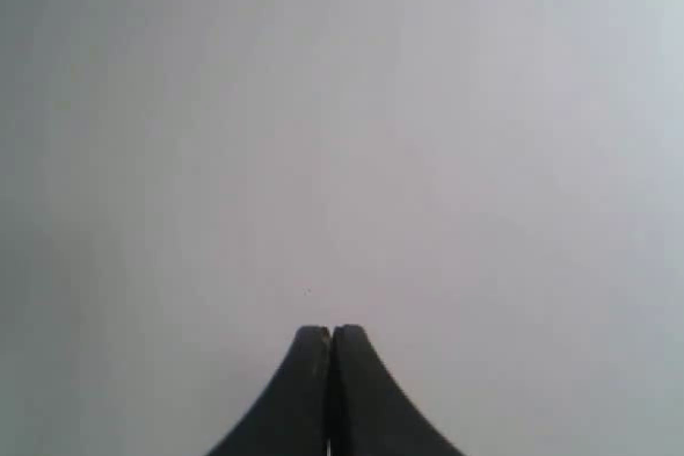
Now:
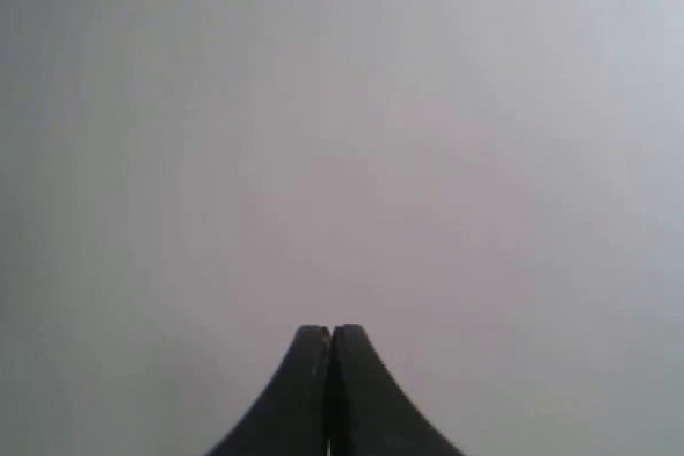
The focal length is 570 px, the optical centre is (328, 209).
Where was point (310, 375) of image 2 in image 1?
on the gripper
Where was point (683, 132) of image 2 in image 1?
out of view
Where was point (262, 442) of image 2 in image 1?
on the gripper
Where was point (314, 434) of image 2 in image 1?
on the gripper
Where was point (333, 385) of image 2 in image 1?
on the gripper
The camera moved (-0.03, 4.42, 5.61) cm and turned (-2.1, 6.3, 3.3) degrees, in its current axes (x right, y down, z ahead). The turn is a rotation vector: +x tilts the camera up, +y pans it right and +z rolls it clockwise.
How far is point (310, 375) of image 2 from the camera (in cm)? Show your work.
In image 1: it moves with the camera, so can't triangulate
Depth by eye ≈ 9.3 cm
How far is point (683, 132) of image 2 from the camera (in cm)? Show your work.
In image 1: out of view, so can't triangulate
Depth by eye ≈ 33.9 cm
